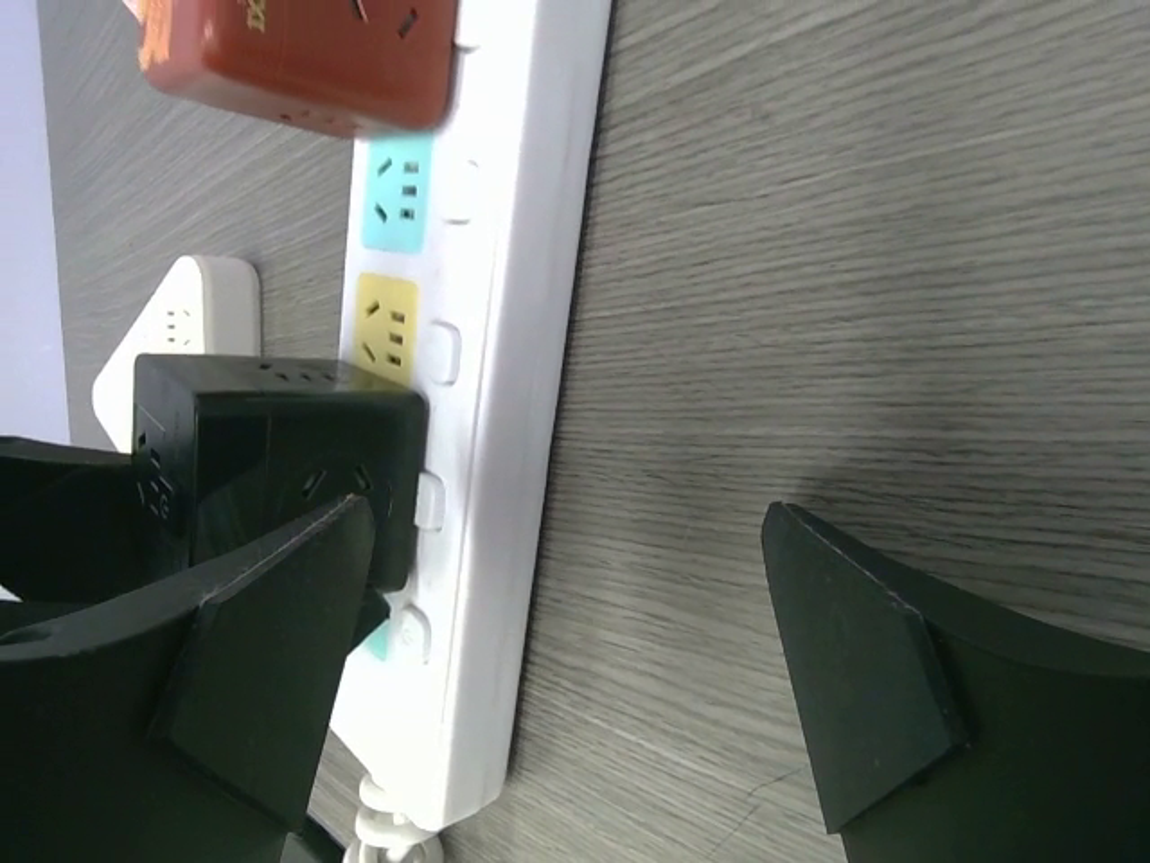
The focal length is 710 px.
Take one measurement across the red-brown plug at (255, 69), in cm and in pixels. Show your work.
Real size ≈ 7.8 cm
Edges: (141, 69), (451, 69)
Size in pixels = 451 - 141 = 310 px
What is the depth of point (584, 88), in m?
0.177
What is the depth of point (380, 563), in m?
0.193
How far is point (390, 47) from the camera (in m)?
0.170
